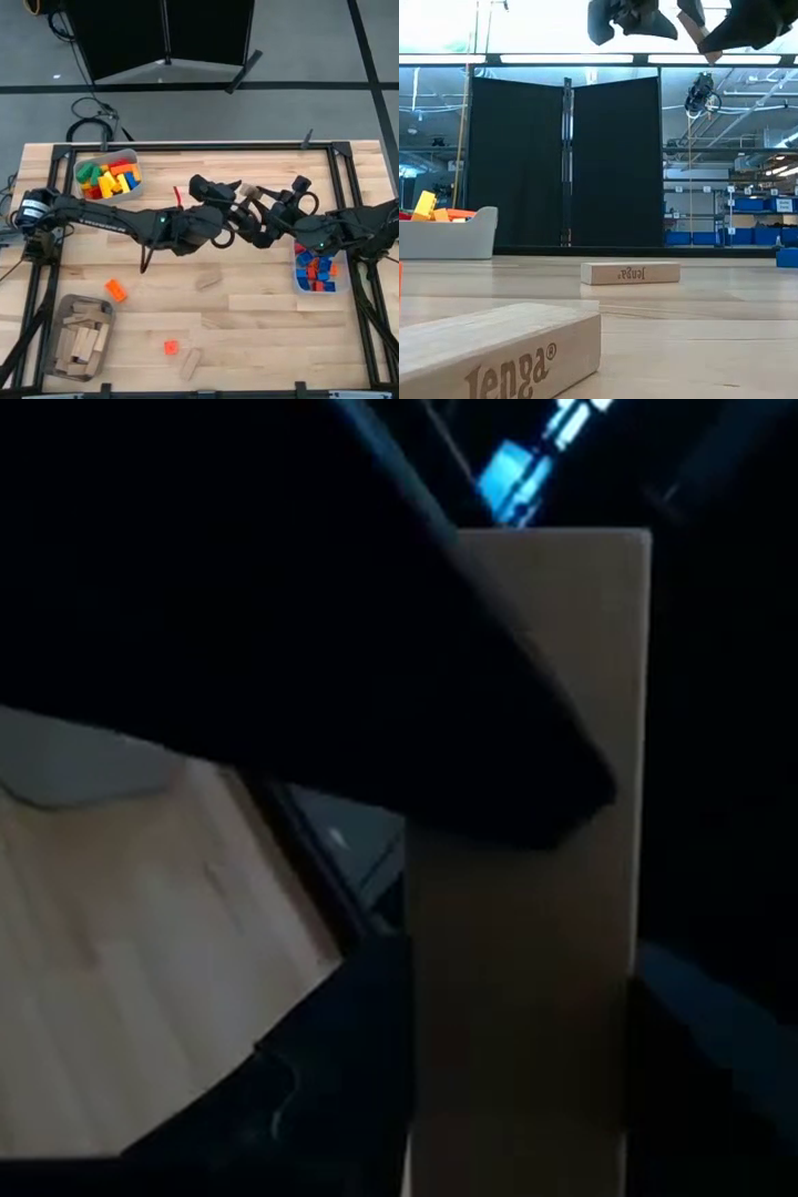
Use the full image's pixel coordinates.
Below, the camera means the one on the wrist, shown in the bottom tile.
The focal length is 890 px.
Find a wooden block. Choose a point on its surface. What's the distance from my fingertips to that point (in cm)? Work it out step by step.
Where the fingertips would meet: at (519, 972), depth ≈ 10.9 cm
Wooden block: at (525, 872), depth ≈ 9.2 cm
Forward = object depth - fingertip depth = 9.2 - 10.9 = -1.7 cm
Right of the fingertips ≈ -0.1 cm
Down from the fingertips ≈ -1.3 cm
Total distance = √(forward² + right² + down²) = √((-1.7)² + (-0.1)² + (-1.3)²) = 2.1 cm
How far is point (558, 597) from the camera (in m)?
0.087
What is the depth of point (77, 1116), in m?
0.366
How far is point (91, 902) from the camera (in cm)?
45.4
